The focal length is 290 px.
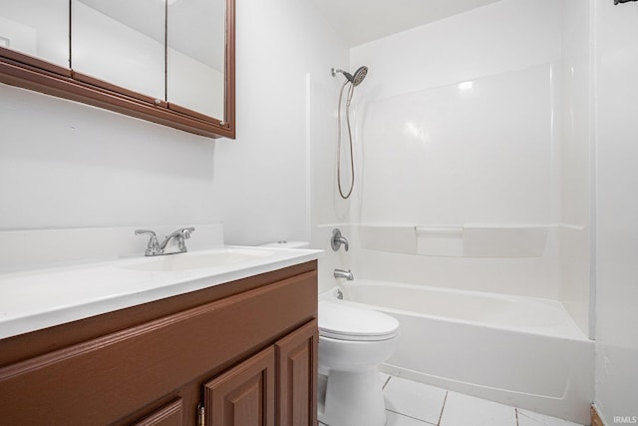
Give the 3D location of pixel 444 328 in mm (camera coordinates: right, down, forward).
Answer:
(697, 644, 1599)

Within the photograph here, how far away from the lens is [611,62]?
1188mm

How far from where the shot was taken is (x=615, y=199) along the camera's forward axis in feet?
3.85

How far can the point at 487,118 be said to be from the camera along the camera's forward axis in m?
2.05

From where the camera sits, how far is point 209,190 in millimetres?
1290

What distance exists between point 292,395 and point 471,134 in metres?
2.05

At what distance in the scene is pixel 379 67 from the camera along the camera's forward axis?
2455mm

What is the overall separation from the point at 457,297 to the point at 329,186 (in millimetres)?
1217

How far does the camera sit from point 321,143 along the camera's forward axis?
6.92ft

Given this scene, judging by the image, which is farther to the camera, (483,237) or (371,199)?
(371,199)

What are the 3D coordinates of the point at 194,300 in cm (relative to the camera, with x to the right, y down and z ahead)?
(-27, 19, 61)

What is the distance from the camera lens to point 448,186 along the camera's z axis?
2.16 m

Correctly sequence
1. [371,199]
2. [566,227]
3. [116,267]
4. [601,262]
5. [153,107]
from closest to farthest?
[116,267]
[153,107]
[601,262]
[566,227]
[371,199]

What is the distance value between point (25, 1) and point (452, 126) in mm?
2265

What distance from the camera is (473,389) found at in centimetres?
154

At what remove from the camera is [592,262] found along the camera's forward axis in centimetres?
133

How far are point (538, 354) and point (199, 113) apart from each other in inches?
76.3

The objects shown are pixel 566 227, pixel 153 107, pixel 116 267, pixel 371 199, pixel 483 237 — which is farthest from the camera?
pixel 371 199

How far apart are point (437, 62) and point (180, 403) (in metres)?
2.56

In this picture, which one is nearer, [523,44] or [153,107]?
[153,107]

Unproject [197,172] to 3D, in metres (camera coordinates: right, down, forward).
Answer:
(-0.52, -0.18, 1.24)

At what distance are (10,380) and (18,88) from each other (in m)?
0.79

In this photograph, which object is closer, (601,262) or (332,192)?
(601,262)
